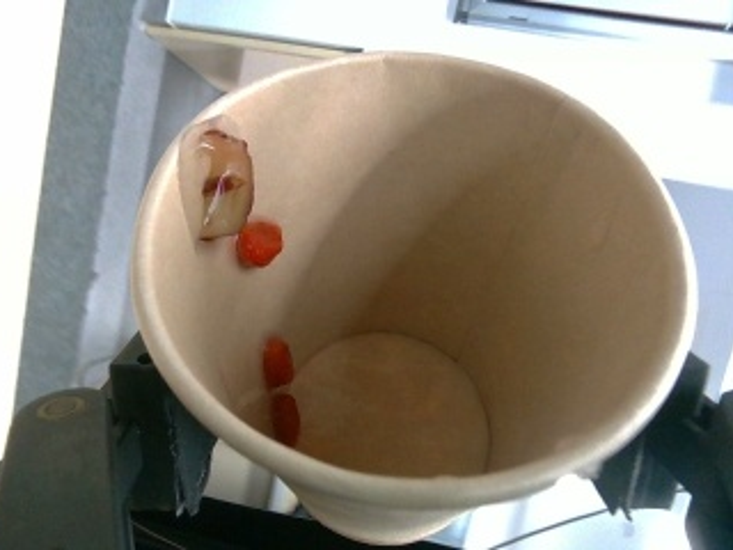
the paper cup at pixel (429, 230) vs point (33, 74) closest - The paper cup at pixel (429, 230)
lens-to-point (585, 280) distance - 3.6 inches
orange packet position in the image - No orange packet in this image
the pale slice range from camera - 3.3 inches
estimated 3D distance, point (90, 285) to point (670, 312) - 64.8 inches
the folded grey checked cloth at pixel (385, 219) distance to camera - Can't see any folded grey checked cloth
